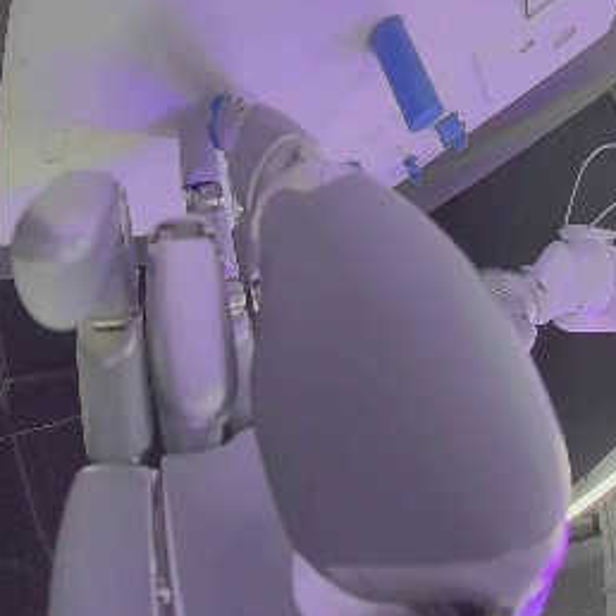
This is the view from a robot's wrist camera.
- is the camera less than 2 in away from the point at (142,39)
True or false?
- false
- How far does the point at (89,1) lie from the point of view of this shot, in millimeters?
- 65 mm
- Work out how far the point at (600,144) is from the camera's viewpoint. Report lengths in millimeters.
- 511 mm
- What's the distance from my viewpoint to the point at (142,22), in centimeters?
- 8.0 cm
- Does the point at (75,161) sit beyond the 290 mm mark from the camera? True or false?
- false
